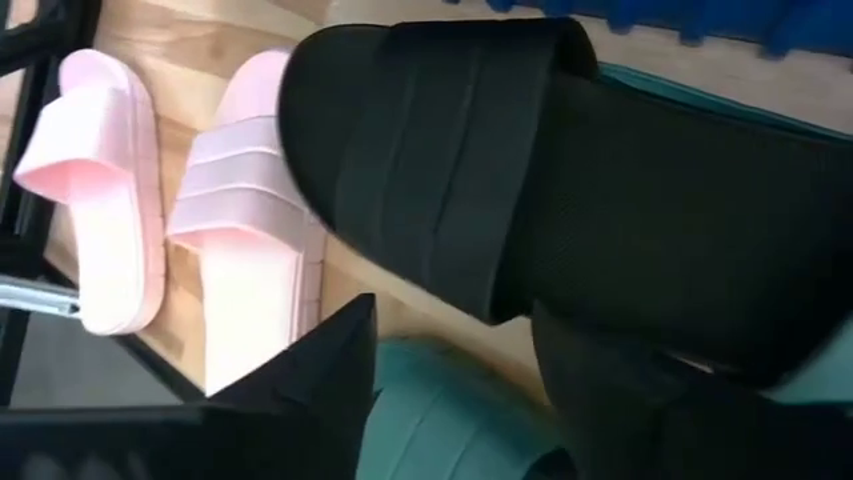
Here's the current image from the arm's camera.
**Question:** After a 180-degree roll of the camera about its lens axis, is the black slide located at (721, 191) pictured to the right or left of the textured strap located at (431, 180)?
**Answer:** left

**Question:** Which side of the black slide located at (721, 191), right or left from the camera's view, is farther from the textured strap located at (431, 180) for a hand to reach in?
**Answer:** right

